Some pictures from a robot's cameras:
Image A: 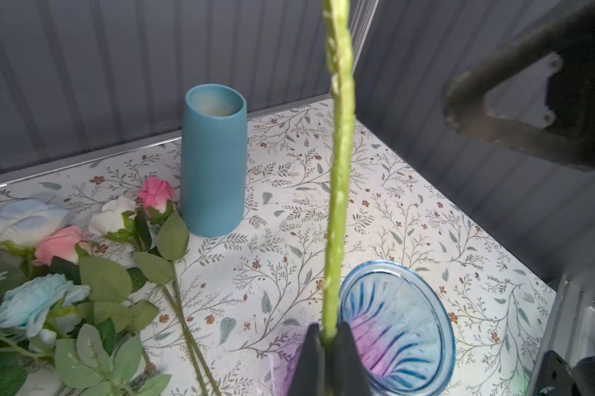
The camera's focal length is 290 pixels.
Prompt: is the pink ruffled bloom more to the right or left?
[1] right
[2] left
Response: 2

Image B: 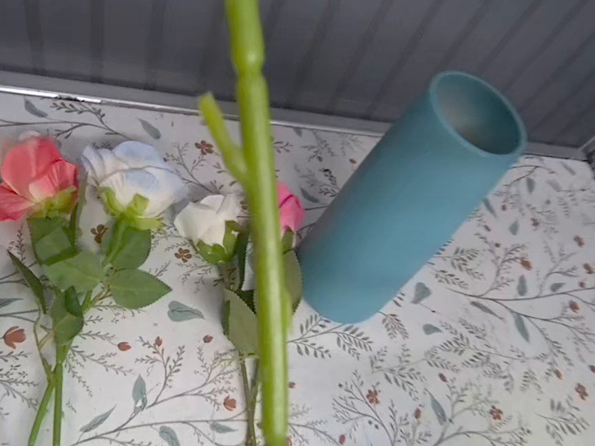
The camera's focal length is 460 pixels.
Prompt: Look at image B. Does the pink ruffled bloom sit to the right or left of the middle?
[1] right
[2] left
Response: 2

